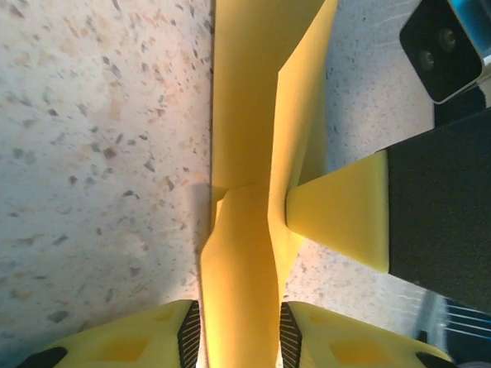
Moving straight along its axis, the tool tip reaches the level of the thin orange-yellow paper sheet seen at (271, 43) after 7 centimetres.
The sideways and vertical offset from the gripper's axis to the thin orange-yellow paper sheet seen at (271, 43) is 1 centimetre right and 7 centimetres up.
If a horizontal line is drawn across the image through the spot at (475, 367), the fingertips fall above it.
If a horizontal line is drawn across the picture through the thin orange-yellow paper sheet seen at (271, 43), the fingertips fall below it.
